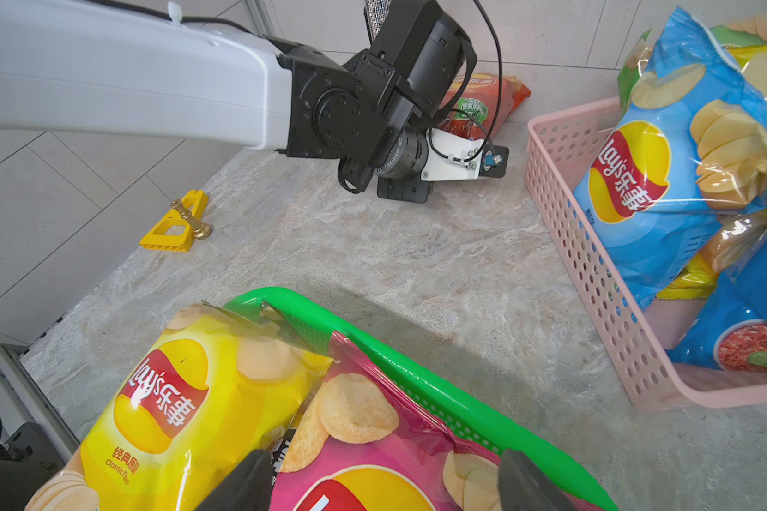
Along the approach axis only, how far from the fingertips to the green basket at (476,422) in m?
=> 0.097m
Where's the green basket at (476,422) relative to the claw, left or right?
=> right
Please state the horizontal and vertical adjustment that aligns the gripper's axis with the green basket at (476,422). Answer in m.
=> right: 0.064m; down: 0.094m
